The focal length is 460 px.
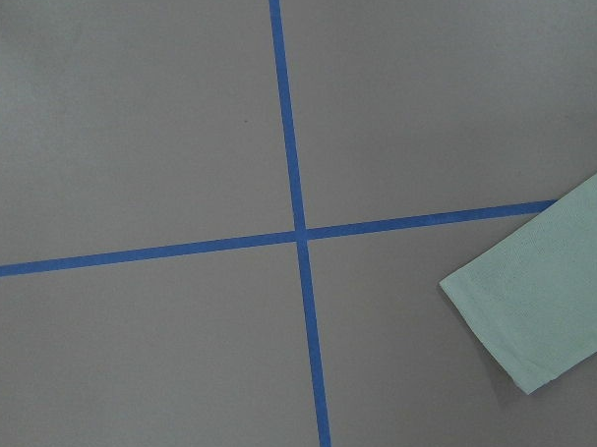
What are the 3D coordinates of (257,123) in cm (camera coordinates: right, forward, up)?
(-3.9, 42.9, 9.4)

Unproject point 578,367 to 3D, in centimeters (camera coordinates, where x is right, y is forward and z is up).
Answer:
(24.5, 39.6, -12.6)

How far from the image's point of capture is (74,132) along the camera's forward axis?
434mm

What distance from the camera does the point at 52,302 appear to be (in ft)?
1.37

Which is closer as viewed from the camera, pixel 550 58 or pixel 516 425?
pixel 516 425

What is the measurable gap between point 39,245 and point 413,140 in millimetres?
359

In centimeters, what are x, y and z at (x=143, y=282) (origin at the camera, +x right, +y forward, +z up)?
(-14.1, 41.7, -5.4)

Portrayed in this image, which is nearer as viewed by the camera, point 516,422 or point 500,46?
point 516,422

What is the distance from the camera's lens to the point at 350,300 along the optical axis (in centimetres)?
40.9

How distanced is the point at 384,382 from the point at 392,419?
0.106 feet

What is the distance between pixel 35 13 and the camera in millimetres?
448

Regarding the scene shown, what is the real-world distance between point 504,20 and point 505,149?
12.6 cm

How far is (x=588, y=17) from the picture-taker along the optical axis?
42.8 cm

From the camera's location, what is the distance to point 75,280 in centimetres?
42.0

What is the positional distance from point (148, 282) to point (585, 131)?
0.42 m

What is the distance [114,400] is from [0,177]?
0.770ft

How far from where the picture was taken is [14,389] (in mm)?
411

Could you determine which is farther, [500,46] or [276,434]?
[500,46]

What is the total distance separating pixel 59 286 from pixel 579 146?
493 millimetres

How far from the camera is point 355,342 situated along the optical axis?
405 mm

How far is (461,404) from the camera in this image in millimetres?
396
